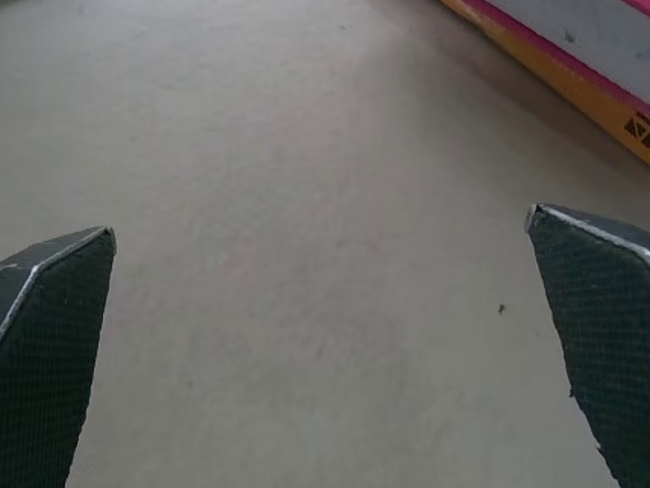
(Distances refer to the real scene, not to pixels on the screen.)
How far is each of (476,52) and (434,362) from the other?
153 mm

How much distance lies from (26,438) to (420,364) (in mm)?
123

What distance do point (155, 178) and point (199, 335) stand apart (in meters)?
0.059

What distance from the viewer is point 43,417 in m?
0.072

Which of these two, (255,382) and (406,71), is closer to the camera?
(255,382)

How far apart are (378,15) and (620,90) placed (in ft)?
0.350

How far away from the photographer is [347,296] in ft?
0.599

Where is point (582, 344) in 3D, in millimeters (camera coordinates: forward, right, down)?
(91, 37, 14)

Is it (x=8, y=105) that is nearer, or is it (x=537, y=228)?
(x=537, y=228)

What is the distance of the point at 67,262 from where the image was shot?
81mm

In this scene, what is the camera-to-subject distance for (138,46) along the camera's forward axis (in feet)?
0.752

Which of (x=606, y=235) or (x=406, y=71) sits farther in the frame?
(x=406, y=71)

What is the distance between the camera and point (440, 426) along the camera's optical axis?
0.544 feet

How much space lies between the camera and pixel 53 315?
7.6 cm

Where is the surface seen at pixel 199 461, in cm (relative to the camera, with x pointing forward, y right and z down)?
(14.8, -3.1, 5.4)

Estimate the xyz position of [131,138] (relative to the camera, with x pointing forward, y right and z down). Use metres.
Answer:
(0.201, -0.067, -0.037)

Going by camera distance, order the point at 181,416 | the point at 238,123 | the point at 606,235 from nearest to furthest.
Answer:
the point at 606,235, the point at 181,416, the point at 238,123

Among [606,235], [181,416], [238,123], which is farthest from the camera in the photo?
[238,123]

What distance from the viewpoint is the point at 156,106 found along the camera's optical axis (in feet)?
0.696

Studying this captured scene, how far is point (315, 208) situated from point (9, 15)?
0.498 ft

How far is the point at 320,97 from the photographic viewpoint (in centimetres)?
23.0

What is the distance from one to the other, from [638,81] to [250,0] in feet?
0.514

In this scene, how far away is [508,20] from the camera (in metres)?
0.225
